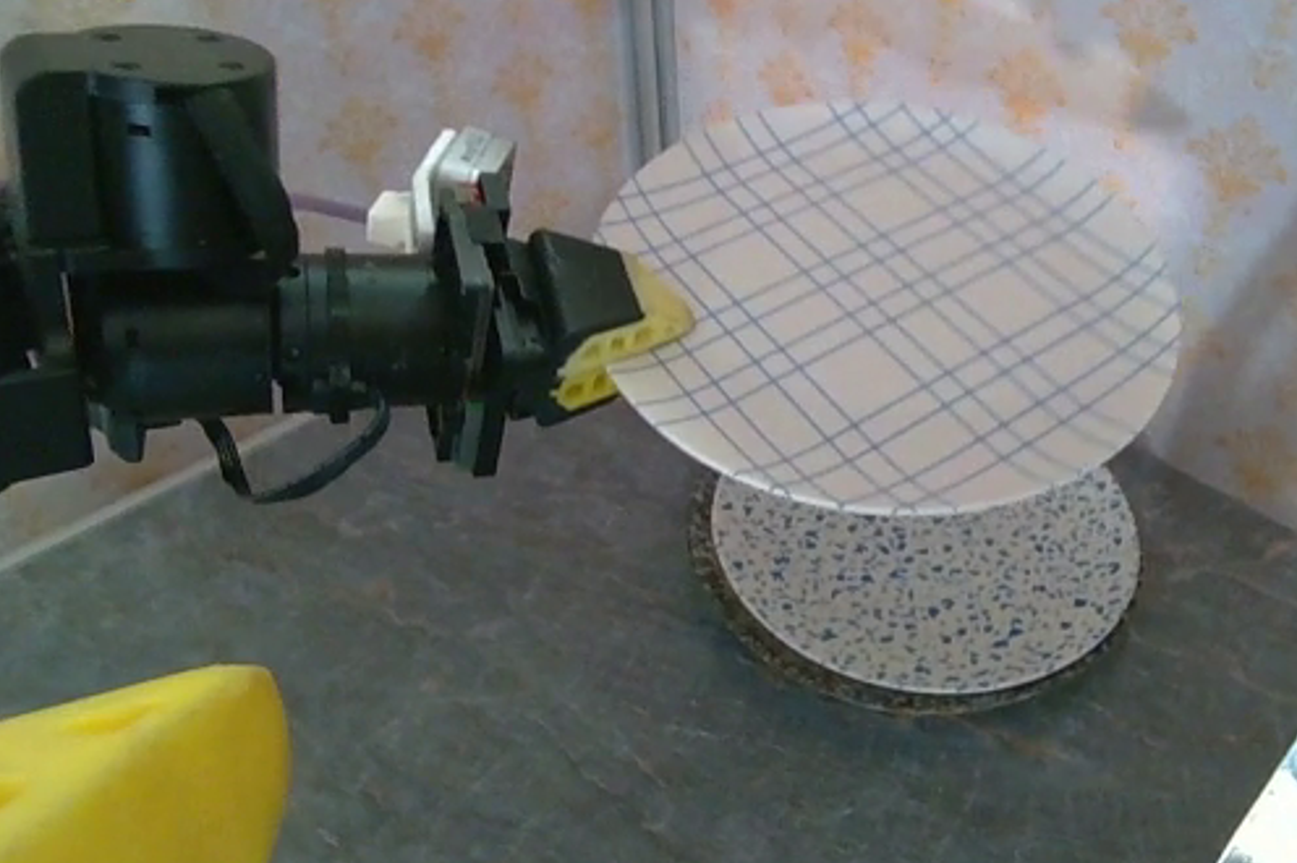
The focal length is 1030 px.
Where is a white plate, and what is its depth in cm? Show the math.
Position in the image: (937, 330)
Opposite edges: (694, 309), (1178, 309)
Size in the image = 1178 - 694 = 484 px
Actual size ≈ 20.1 cm
Distance = focal length · actual size / size in the image = 1030 · 20.1 / 484 = 42.8 cm
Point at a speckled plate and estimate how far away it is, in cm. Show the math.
Position in the image: (979, 605)
Opposite edges: (731, 593), (1136, 584)
Size in the image = √((1136 - 731)² + (593 - 584)²) = 405 px
Actual size ≈ 22.9 cm
Distance = focal length · actual size / size in the image = 1030 · 22.9 / 405 = 58.2 cm
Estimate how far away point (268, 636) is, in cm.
57.2
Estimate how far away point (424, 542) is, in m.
0.629
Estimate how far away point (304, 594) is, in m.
0.596
